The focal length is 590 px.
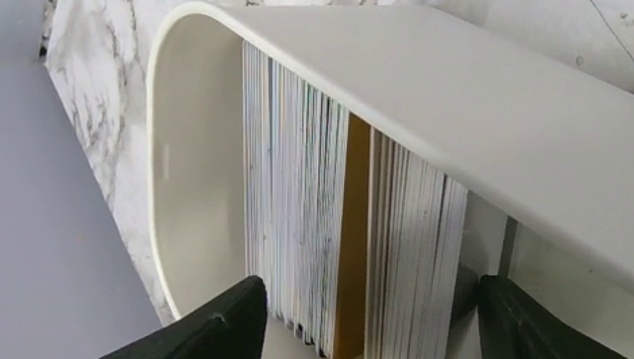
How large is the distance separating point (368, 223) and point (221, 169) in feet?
0.186

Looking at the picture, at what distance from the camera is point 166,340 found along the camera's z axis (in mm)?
102

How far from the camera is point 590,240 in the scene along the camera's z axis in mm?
76

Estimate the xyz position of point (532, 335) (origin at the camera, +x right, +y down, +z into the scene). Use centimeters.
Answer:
(3.7, 2.7, 9.5)

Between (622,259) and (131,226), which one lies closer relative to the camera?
(622,259)

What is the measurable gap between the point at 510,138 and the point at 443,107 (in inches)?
0.56

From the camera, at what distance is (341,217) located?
145 mm

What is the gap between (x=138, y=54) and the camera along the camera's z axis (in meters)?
0.355

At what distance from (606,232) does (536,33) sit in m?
0.093

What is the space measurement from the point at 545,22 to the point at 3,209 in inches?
17.12

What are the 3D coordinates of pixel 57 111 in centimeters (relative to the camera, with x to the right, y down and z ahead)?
(-21.4, -5.6, 52.6)

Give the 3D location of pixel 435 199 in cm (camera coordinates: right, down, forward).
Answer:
(2.6, 0.4, 12.5)

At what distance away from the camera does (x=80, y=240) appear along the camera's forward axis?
0.482 metres

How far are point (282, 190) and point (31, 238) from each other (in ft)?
1.208

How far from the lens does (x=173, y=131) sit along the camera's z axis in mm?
168

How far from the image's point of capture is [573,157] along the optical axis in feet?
0.318

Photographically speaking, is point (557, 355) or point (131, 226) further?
point (131, 226)

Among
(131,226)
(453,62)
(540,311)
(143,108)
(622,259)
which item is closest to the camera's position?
(622,259)

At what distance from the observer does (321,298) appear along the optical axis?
16.0cm

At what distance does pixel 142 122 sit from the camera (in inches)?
14.65

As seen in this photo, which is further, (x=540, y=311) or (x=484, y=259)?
(x=484, y=259)

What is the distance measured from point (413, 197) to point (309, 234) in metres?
0.037

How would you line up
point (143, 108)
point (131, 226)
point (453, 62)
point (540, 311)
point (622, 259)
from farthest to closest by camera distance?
point (131, 226) → point (143, 108) → point (453, 62) → point (540, 311) → point (622, 259)
